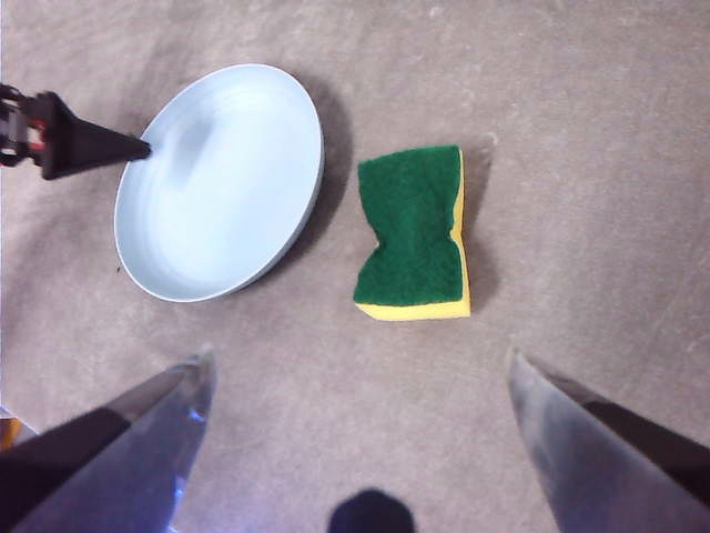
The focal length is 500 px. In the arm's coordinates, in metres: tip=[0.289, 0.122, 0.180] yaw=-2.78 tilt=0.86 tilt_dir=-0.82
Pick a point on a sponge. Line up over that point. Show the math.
Sponge: at (413, 278)
Spot straight below the gripper: (484, 425)
Error right in the picture ~ -0.025 m
Error up in the picture ~ 0.077 m
Picture right, in the arm's axes = (cos(yaw), sin(yaw)) = (cos(-2.78), sin(-2.78)) = (-0.935, -0.354)
Picture up, in the arm's axes = (-sin(yaw), cos(yaw)) = (0.354, -0.935)
Move = error right * picture right + error up * picture up = -0.025 * (-0.935, -0.354) + 0.077 * (0.354, -0.935) = (0.051, -0.063) m
Goal = tip + move = (0.289, 0.122) + (0.051, -0.063) = (0.340, 0.059) m
Distance to move = sqrt(0.051**2 + (-0.063)**2) = 0.081 m
Lined up before the move (within 0.02 m)? 0.081 >= 0.02, so no
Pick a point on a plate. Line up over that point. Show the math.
Plate: at (211, 210)
Spot straight below the gripper: (484, 425)
Error right in the picture ~ -0.207 m
Error up in the picture ~ 0.173 m
Picture right, in the arm's axes = (cos(yaw), sin(yaw)) = (cos(-2.78), sin(-2.78)) = (-0.935, -0.354)
Picture up, in the arm's axes = (-sin(yaw), cos(yaw)) = (0.354, -0.935)
Move = error right * picture right + error up * picture up = -0.207 * (-0.935, -0.354) + 0.173 * (0.354, -0.935) = (0.255, -0.088) m
Goal = tip + move = (0.289, 0.122) + (0.255, -0.088) = (0.544, 0.034) m
Distance to move = sqrt(0.255**2 + (-0.088)**2) = 0.270 m
Lined up before the move (within 0.02 m)? 0.270 >= 0.02, so no
